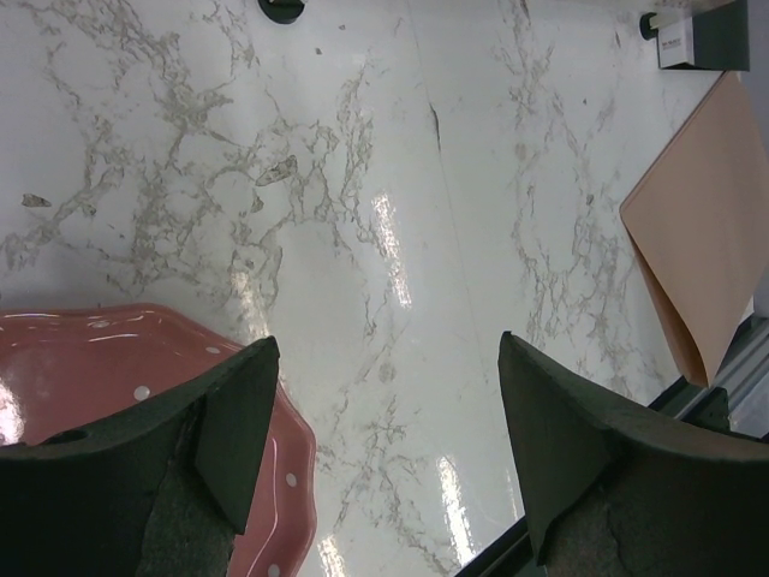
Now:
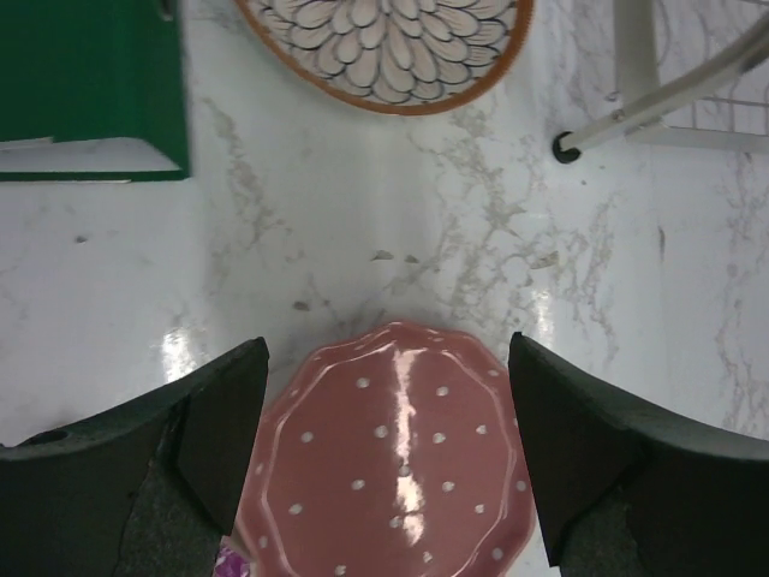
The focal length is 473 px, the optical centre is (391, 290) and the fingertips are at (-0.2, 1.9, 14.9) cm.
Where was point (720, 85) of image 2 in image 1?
out of view
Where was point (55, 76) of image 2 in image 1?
out of view
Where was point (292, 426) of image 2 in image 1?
out of view
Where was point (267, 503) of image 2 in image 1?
out of view
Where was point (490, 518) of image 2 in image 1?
[266, 529]
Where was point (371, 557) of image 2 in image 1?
out of view
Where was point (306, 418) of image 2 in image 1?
out of view
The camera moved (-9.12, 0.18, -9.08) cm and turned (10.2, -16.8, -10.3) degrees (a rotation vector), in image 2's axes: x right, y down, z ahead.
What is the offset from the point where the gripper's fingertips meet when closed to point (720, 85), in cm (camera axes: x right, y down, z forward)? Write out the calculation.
In image 1: out of view, so can't triangulate
Depth by eye ≈ 24.5 cm
Right of the camera ≈ 17.3 cm
Down from the camera ≈ -10.7 cm
From the fingertips = (right, down, depth) − fingertips = (17.3, -10.7, 24.5) − (-0.2, 1.9, 14.9) = (17.5, -12.6, 9.6) cm
Between the fingers? no
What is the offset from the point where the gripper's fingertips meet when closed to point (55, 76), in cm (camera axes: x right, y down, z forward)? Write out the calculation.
In image 1: out of view, so can't triangulate
Depth by eye ≈ 19.2 cm
Right of the camera ≈ -13.8 cm
Down from the camera ≈ -8.8 cm
From the fingertips = (right, down, depth) − fingertips = (-13.8, -8.8, 19.2) − (-0.2, 1.9, 14.9) = (-13.6, -10.7, 4.3) cm
Between the fingers? no
